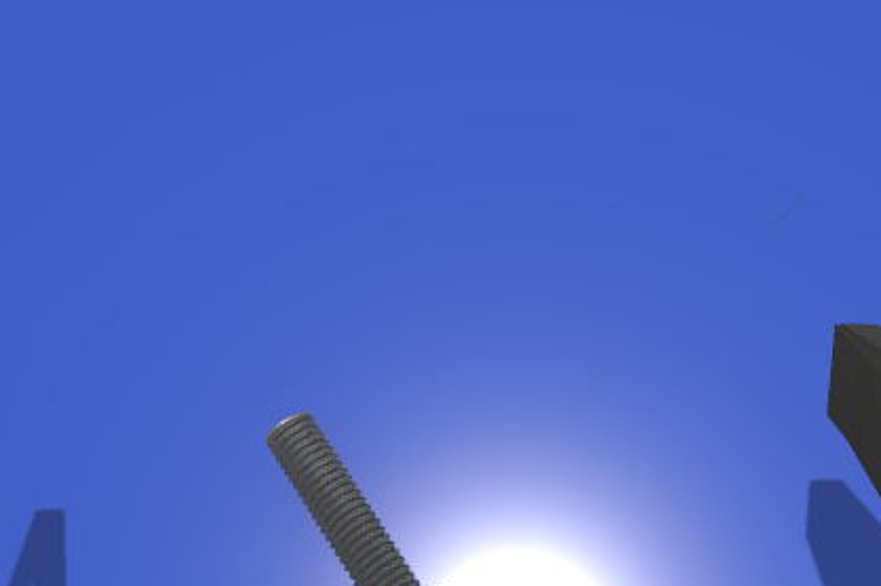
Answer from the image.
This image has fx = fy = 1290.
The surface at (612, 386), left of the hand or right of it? Right.
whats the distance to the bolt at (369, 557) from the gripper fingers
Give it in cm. About 4.6 cm.
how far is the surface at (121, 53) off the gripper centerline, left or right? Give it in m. 0.044 m left.
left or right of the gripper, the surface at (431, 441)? Right.
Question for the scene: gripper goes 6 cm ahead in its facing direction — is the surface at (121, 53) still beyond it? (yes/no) Yes.
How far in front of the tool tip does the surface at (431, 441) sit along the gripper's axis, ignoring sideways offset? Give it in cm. About 4.6 cm.
